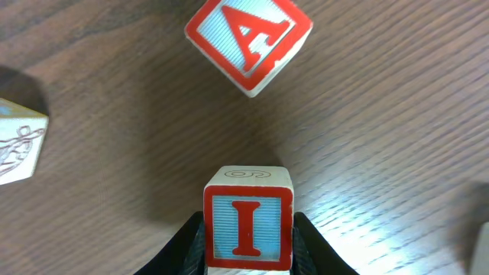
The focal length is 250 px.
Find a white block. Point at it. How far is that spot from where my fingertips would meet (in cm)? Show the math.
Where the fingertips would meet: pixel (244, 225), depth ~ 9.5 cm
White block: pixel (23, 122), depth ~ 10.0 cm
Forward = object depth - fingertip depth = 10.0 - 9.5 = 0.5 cm
Right of the fingertips ~ -9.0 cm
Down from the fingertips ~ -4.0 cm
Straight-line distance = sqrt(forward**2 + right**2 + down**2) = sqrt(0.5**2 + (-9.0)**2 + (-4.0)**2) = 9.9 cm
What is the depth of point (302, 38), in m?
0.077
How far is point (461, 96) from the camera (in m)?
0.104
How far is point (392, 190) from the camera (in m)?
0.109
